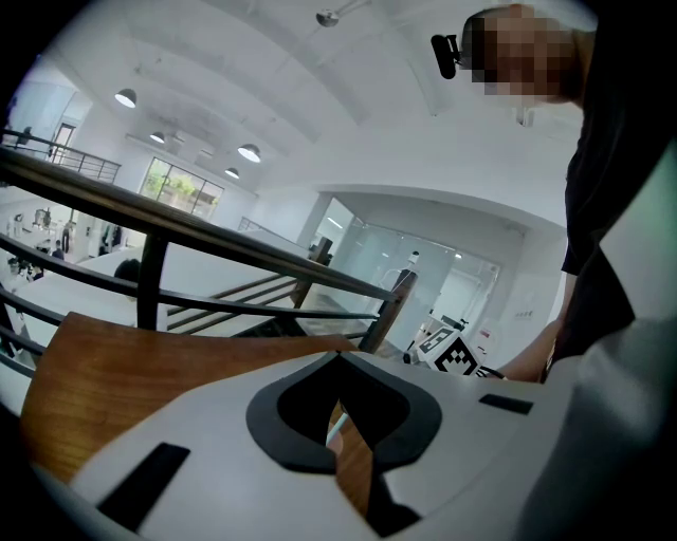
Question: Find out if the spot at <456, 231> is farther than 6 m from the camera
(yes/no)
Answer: No

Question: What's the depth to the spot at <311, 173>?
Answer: 3.09 m

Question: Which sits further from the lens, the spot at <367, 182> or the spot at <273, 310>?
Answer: The spot at <367, 182>

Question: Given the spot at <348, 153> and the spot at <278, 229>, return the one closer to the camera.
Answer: The spot at <348, 153>

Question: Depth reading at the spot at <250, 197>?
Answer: 5.64 m

